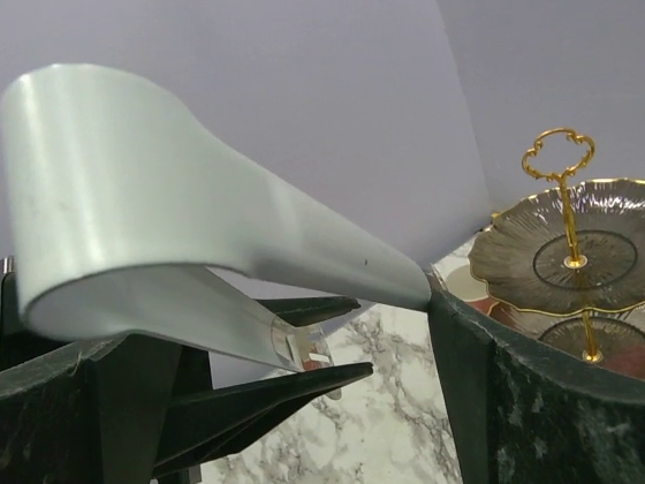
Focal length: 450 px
Of pixel (467, 319) and pixel (66, 456), which one is farther from the camera? Answer: pixel (467, 319)
What's the camera depth reading for pixel (644, 198)? Answer: 365 mm
Find the distance between pixel (5, 50) and the camera. Answer: 532 mm
